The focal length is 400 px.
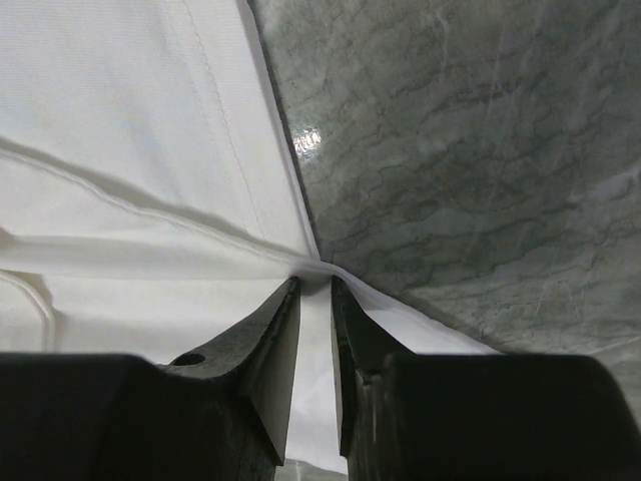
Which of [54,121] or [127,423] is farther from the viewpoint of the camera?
[54,121]

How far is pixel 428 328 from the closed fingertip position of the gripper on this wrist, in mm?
47

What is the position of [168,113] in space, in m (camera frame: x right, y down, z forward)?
(-0.048, -0.037, 0.117)

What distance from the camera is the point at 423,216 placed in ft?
0.402

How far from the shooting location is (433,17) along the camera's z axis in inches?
3.46

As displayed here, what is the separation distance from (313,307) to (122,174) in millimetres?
85

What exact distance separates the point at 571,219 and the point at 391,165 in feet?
0.178

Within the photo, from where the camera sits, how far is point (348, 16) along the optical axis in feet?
0.299

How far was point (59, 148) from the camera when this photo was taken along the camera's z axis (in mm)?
134

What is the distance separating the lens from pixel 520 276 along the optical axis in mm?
129

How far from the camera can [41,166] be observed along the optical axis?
5.48 inches

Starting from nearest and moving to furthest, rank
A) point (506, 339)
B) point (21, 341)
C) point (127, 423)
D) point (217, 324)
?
point (127, 423), point (506, 339), point (217, 324), point (21, 341)

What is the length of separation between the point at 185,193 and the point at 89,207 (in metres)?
0.042

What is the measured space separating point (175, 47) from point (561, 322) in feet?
0.495

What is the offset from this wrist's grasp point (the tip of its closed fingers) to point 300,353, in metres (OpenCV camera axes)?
(-0.007, 0.034, 0.033)

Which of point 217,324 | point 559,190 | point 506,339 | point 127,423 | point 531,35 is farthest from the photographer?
point 217,324

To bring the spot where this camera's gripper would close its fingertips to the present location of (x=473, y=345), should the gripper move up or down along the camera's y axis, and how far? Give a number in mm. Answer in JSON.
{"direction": "down", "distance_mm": 24}

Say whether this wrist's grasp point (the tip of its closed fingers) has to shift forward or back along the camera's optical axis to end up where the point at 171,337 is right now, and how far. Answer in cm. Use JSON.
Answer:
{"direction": "forward", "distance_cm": 4.2}

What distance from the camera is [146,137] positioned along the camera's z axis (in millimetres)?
124

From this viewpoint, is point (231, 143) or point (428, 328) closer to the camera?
point (231, 143)

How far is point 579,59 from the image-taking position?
3.43 inches

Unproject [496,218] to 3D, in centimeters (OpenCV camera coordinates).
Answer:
(5.0, -0.6, 11.8)

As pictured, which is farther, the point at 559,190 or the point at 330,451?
the point at 330,451

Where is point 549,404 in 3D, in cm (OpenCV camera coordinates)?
(1.8, 1.3, 3.1)

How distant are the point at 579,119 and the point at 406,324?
9.0cm

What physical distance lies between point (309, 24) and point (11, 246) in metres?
0.158

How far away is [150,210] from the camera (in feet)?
0.463
